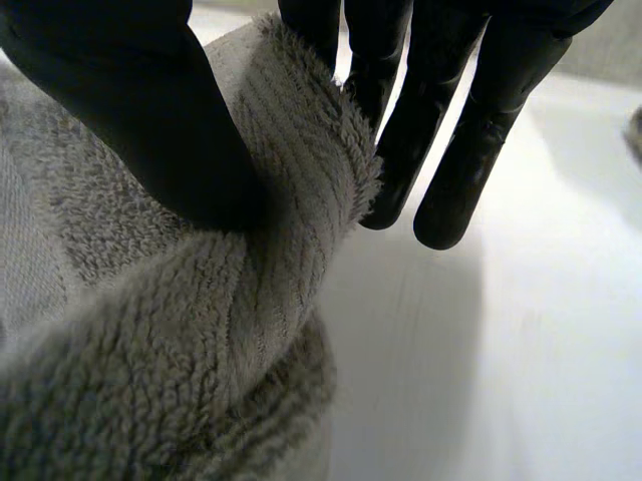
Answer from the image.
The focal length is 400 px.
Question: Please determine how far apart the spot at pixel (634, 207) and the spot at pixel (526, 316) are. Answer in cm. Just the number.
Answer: 14.4

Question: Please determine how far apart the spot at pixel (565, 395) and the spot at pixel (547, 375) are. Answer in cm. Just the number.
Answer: 0.8

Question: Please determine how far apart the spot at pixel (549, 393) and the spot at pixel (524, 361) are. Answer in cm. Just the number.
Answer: 1.2

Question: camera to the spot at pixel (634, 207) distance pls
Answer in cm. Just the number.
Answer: 23.4

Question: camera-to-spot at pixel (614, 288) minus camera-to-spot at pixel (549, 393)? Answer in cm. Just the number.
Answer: 4.6

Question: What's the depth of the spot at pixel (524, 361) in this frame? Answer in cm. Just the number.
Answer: 13.6

